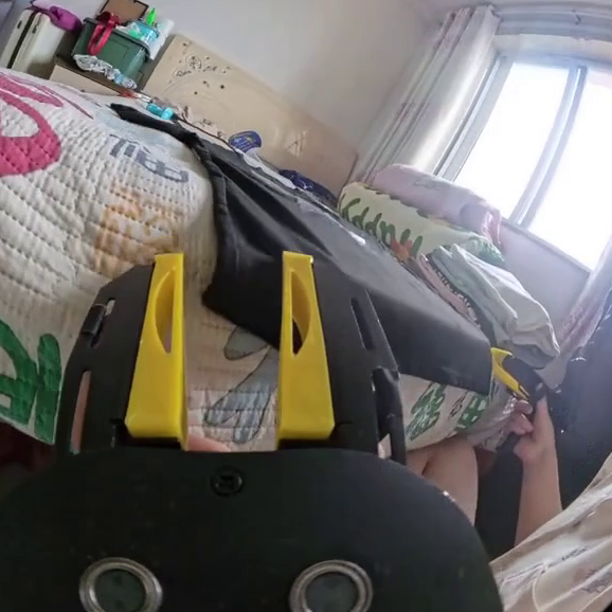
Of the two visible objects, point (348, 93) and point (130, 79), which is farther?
point (348, 93)

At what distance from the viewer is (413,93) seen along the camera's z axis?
423.5 centimetres

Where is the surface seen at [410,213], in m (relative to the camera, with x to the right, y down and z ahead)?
(1.060, -0.865, 2.816)

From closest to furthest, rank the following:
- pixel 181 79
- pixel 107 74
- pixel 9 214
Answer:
1. pixel 9 214
2. pixel 107 74
3. pixel 181 79

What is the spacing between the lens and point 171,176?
43.5cm

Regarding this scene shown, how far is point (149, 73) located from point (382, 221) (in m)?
3.843

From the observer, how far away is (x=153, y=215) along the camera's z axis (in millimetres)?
366

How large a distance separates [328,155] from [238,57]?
2312 mm

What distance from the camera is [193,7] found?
2.734 m

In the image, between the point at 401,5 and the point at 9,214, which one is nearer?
the point at 9,214

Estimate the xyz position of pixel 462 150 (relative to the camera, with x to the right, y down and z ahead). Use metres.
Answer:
(2.658, -2.314, 4.154)

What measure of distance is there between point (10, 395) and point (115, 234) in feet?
0.838

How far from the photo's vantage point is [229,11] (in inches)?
117.14

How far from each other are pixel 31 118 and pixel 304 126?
16.762 ft

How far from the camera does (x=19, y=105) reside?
0.730 feet

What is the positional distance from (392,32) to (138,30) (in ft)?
14.880

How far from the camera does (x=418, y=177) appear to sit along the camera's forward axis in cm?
310.9

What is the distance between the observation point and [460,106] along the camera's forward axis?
3862mm

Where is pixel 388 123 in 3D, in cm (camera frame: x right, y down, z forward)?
(161.1, -310.9, 462.6)

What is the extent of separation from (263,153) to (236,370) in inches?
183.94

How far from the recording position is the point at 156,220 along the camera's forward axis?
367 millimetres

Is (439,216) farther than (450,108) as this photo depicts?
No

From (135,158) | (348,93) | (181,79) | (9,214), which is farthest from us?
(348,93)
